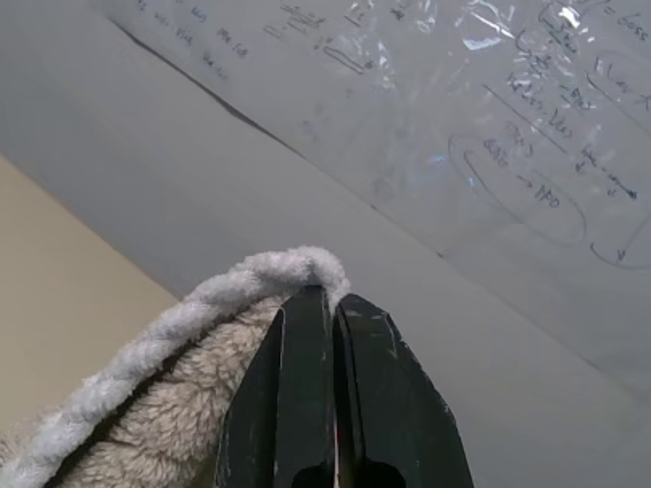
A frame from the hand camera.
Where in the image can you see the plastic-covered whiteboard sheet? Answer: <526, 42>
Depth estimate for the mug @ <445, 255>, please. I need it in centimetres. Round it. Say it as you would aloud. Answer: Not in frame
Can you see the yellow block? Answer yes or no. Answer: No
